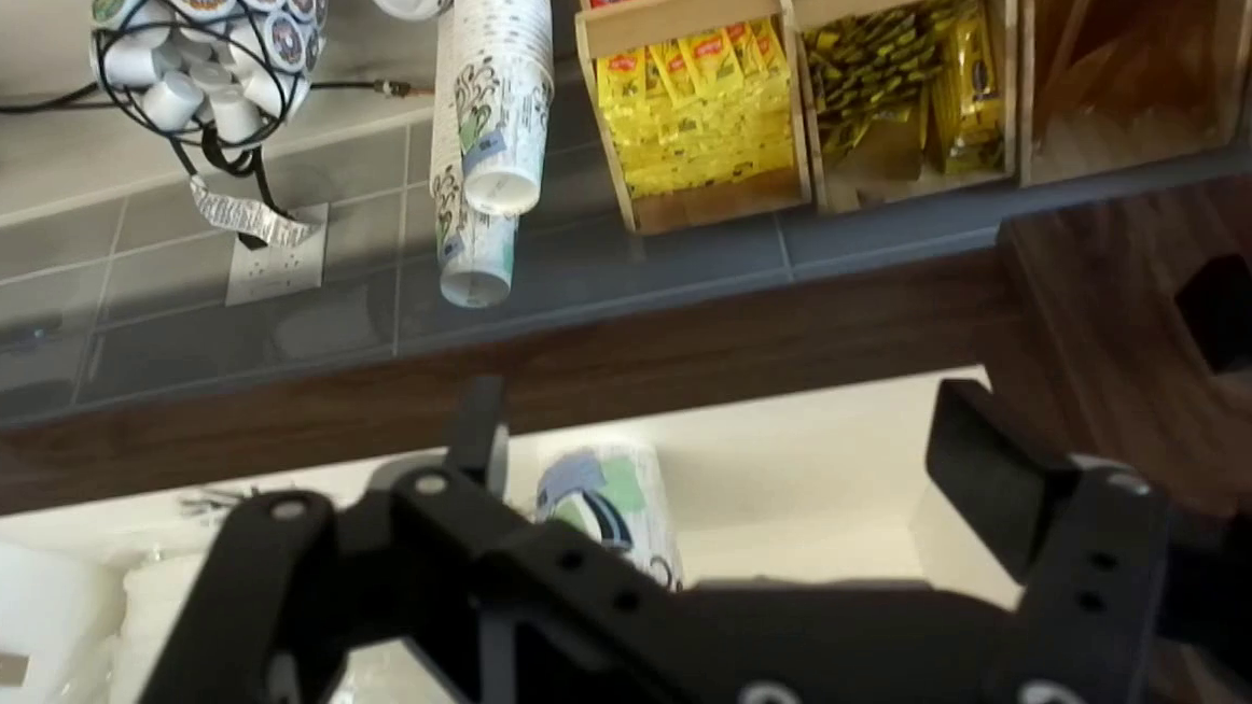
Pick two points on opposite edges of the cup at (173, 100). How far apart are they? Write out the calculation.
Real size ≈ 5.4 cm
Opposite edges: (152, 122), (192, 82)
Size in pixels = √((192 - 152)² + (122 - 82)²) = 57 px
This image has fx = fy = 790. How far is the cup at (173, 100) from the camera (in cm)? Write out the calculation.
Distance = focal length × real size / size in pixels = 790 × 5.4 / 57 = 74.8 cm
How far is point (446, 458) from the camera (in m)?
0.126
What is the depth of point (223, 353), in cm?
87.4
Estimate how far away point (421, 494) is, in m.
0.112
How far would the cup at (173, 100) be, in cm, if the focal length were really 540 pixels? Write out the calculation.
Distance = focal length × real size / size in pixels = 540 × 5.4 / 57 = 51.2 cm
